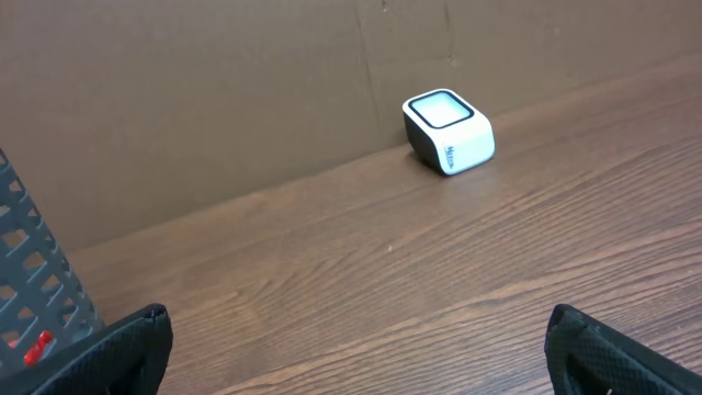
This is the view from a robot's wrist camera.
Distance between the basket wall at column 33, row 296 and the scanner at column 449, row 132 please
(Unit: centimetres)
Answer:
45.5
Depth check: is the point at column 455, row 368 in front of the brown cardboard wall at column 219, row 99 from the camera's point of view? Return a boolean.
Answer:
true
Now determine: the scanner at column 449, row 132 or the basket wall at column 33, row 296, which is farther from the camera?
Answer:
scanner
